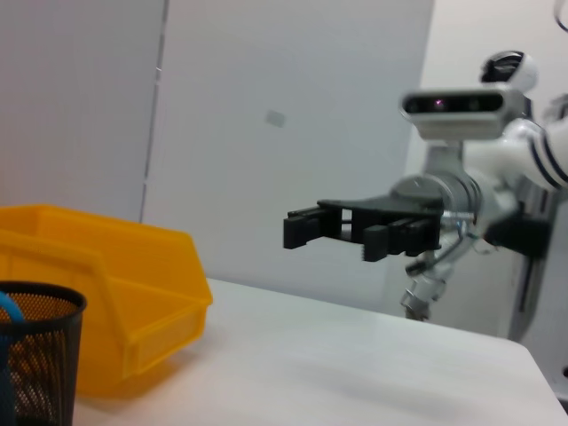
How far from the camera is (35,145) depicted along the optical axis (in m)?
0.642

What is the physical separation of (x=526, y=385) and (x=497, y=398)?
0.220ft

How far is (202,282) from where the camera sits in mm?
531

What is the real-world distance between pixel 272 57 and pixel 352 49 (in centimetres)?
12.1

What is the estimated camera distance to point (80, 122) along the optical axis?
2.302 ft

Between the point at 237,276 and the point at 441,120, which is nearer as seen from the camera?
the point at 441,120

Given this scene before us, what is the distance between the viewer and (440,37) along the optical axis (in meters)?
2.418

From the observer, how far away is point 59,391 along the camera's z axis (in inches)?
12.80

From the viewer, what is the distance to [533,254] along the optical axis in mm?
1919

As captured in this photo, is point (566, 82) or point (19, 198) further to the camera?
point (566, 82)

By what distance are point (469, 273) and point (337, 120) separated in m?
1.870

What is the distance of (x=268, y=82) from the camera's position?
82.3 cm

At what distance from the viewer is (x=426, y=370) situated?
594 mm

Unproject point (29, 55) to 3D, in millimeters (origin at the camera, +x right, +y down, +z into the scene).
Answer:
(-276, -178, 607)

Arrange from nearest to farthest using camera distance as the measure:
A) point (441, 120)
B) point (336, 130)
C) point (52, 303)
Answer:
point (52, 303) < point (441, 120) < point (336, 130)

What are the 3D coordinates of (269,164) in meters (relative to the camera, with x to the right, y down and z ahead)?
(-0.013, -0.079, 0.838)

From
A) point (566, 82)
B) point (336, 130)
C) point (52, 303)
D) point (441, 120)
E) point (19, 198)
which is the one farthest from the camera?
point (566, 82)

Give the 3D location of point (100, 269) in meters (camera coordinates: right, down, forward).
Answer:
(-0.132, 0.040, 0.405)

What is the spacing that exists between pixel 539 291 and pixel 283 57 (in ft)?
5.004

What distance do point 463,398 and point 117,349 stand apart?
0.337m

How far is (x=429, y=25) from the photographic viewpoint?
0.782 m

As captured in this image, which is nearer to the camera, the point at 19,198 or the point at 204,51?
the point at 19,198

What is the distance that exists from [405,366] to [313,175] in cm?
33.3
